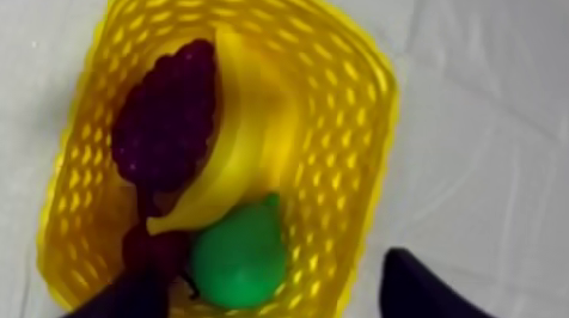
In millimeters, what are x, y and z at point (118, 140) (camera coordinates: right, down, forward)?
(-102, -12, 275)

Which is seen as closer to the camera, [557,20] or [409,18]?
[409,18]

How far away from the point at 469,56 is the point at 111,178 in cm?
33.2

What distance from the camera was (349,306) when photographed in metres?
0.373

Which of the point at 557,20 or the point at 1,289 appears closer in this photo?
the point at 1,289

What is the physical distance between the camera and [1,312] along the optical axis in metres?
0.286

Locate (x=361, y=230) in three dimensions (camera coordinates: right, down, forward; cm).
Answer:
(4.5, 4.1, 26.6)

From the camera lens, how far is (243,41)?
0.322 meters

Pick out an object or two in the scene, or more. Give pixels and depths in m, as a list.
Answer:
- yellow basket (362,69): 0.290 m

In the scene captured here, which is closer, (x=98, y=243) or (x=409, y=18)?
(x=98, y=243)

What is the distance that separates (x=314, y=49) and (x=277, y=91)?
0.184 feet

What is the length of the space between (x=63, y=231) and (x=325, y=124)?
0.194 m

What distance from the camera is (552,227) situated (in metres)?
0.453

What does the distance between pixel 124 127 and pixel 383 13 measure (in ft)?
0.780

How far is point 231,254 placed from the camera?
285 mm

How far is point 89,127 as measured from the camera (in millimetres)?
239

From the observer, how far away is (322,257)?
11.76 inches

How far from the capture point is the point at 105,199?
11.17 inches
